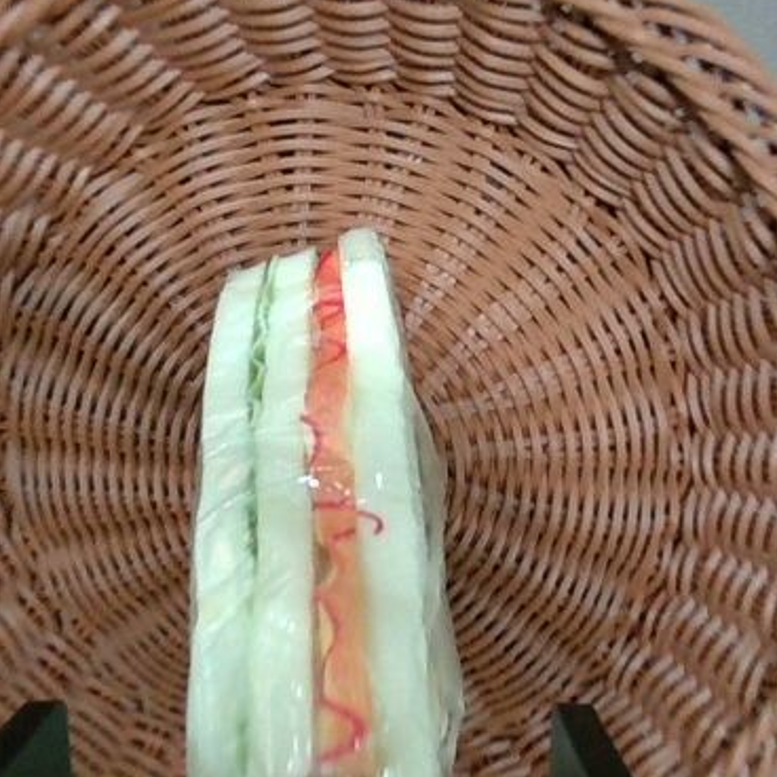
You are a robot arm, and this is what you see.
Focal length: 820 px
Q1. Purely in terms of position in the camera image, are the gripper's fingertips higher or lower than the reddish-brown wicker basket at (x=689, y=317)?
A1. Lower.

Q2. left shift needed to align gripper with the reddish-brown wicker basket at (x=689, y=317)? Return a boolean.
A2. False

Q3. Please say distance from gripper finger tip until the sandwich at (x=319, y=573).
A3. 2.9 cm.

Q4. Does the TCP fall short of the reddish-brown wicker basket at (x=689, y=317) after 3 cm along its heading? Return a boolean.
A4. True

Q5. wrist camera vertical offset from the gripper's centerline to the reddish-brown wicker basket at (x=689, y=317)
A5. Up: 7.9 cm.

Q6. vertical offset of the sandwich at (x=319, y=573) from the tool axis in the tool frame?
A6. Up: 2.6 cm.

